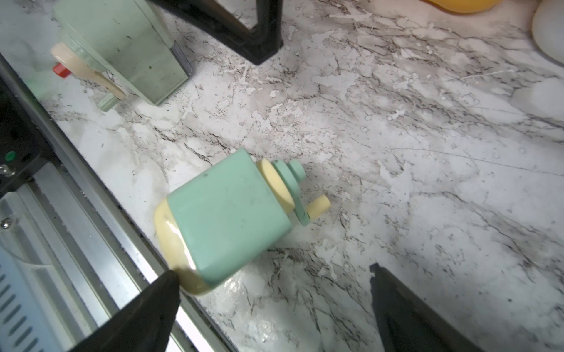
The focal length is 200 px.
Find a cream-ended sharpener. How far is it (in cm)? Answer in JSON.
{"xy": [225, 219], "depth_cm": 9.8}
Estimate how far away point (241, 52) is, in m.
0.089
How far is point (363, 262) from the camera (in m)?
0.163
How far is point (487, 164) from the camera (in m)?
0.176
